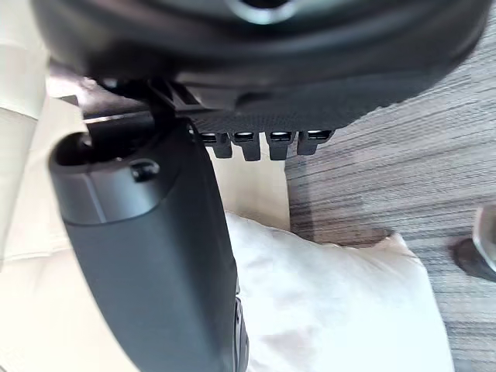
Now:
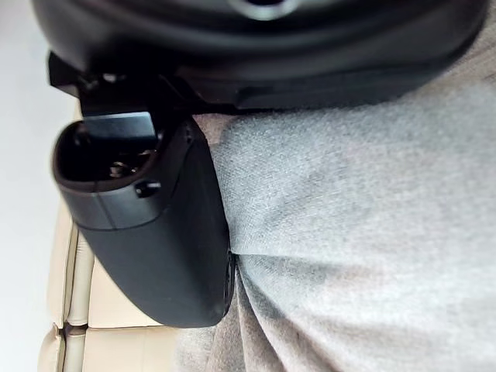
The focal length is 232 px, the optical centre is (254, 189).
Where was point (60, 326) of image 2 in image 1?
out of view
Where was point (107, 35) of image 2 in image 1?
on the gripper
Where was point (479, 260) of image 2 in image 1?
out of view
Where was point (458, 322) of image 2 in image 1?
out of view
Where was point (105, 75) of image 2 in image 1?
on the gripper
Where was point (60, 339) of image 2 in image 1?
out of view
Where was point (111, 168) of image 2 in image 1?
moved
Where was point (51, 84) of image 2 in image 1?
moved
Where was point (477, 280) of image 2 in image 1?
out of view
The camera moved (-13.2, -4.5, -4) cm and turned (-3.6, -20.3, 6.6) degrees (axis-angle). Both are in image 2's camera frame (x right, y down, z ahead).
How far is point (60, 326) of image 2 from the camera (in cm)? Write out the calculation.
Same point in image 1: out of view, so can't triangulate
Estimated depth ≈ 69.8 cm
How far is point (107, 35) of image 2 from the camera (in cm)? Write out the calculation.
Same point in image 1: it moves with the camera, so can't triangulate
Estimated depth ≈ 4.0 cm
